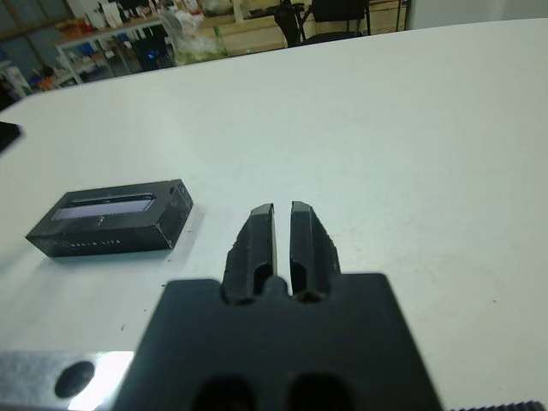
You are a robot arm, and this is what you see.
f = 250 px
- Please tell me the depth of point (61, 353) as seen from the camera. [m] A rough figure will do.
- ~0.14 meters
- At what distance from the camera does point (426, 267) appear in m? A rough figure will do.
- ~0.15 meters
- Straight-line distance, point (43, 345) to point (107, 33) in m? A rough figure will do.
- ~4.02 meters
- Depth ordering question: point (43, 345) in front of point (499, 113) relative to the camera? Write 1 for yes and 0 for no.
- 1
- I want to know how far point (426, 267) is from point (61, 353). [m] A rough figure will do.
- ~0.22 meters
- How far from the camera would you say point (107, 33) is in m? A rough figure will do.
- ~2.89 meters
